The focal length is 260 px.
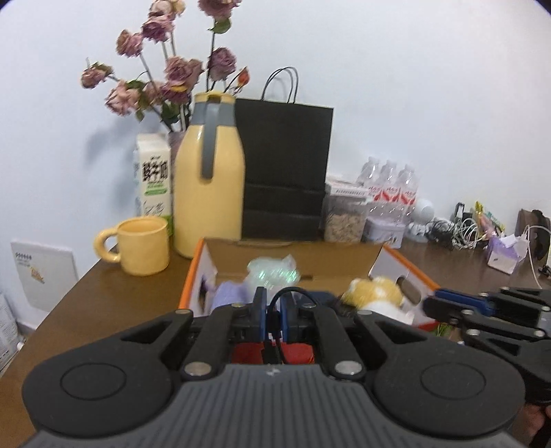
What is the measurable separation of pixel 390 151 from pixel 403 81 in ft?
0.77

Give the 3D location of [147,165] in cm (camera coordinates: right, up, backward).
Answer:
(-26.9, 13.8, -48.8)

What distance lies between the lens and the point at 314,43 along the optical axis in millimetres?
572

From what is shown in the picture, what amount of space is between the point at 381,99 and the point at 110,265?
2.630 ft

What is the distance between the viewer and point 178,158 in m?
0.44

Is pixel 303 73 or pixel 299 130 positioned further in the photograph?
pixel 303 73

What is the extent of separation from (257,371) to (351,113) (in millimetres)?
730

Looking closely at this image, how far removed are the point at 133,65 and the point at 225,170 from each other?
505 mm

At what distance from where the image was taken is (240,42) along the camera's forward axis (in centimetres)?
56.1

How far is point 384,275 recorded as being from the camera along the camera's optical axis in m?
0.43

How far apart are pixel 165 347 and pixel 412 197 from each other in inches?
30.62

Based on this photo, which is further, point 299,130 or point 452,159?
point 452,159

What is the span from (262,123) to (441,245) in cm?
65.4

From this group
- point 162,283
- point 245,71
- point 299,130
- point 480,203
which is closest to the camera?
point 162,283

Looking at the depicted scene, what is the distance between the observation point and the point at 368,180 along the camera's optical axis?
69.2cm

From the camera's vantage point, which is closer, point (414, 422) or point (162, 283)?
point (414, 422)

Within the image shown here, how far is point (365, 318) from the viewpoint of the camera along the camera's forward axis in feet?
0.28

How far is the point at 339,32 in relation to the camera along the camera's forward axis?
560 millimetres

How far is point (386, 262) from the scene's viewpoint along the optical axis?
0.43m

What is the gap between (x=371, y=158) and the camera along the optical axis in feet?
2.21

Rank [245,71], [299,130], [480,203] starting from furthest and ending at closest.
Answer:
[480,203]
[299,130]
[245,71]

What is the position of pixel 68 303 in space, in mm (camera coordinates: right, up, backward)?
(-310, -110, -284)

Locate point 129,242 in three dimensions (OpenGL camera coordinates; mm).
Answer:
(-236, -20, -374)
